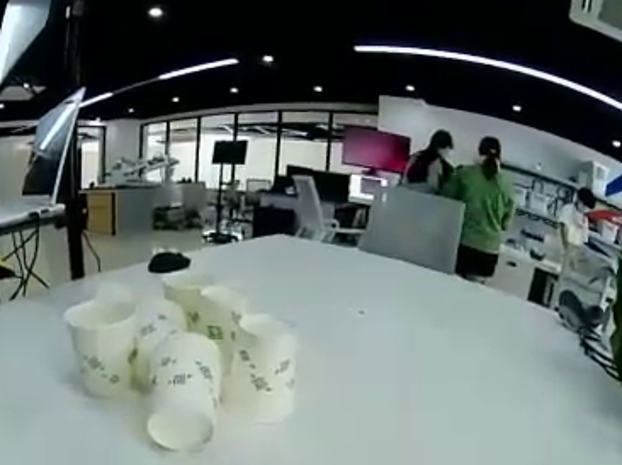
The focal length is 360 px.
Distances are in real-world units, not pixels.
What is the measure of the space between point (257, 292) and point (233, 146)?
4008 millimetres

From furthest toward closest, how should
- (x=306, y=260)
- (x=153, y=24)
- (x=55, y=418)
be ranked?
(x=153, y=24) > (x=306, y=260) > (x=55, y=418)

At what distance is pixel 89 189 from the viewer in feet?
14.577

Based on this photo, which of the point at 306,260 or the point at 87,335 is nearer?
the point at 87,335

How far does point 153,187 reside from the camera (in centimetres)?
476.3

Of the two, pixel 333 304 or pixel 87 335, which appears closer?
pixel 87 335

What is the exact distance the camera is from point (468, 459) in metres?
0.273

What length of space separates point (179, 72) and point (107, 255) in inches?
103.69

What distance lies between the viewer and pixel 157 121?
18.128 ft

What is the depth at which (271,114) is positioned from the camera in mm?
5623

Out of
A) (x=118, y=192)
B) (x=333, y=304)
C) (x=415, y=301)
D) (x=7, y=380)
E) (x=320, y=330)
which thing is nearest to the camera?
(x=7, y=380)

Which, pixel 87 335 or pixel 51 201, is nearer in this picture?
pixel 87 335

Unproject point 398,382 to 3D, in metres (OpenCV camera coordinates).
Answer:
(0.113, 0.174, 0.401)

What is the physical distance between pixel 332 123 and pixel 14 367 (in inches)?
220.50

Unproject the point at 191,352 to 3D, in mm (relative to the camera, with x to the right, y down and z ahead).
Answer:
(-100, 100, 277)

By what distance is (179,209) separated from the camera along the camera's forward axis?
4997mm

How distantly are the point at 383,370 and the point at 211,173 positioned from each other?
5305mm

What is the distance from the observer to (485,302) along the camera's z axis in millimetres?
867

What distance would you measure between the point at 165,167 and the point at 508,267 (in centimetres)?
461.8

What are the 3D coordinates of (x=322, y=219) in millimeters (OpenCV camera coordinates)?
(75, -85, 2385)

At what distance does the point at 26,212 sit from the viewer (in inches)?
20.07

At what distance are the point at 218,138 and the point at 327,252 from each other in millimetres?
4815

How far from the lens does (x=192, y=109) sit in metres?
5.526
